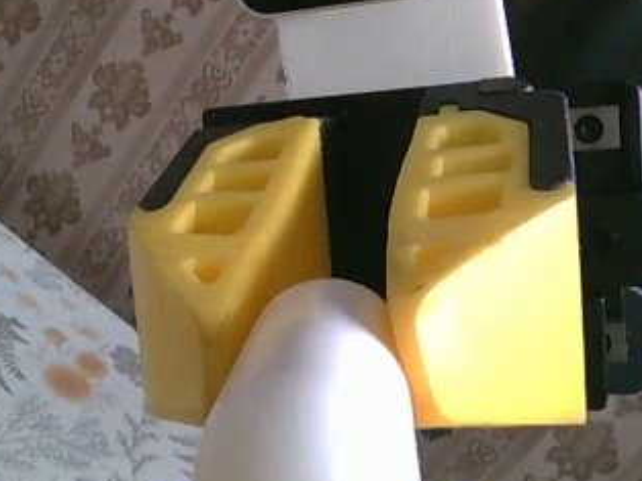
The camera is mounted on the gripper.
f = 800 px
- distance the spot at [616, 179] and the spot at [612, 11]
Use cm. A rough figure will do. Reply in plain English.
- Approximately 8 centimetres.
- how far away is the spot at [522, 220] from the camera in this shot
Use cm. A rough figure will do. Reply in plain English.
- The depth is 10 centimetres.
- Pick the nearer of the spot at [612, 11] and the spot at [86, 234]. Reply in plain English.
- That's the spot at [612, 11].
- Give the depth of the spot at [616, 179] relative to the camera. Use cm. A rough figure will do. Reply in plain English.
- About 17 centimetres from the camera.
- Report the point-to-point distance between the spot at [322, 242] and the spot at [522, 220]. Use cm. A rough figure will do. Reply in plain English.
- It's about 5 centimetres.
- How far is the spot at [86, 234] to the spot at [62, 447] in cm? A rough figure will do. Reply in plain English.
- Somewhere around 30 centimetres.
- Say which is more distant from the camera: the spot at [62, 447] or the spot at [322, 242]. Reply in plain English.
- The farther one is the spot at [62, 447].
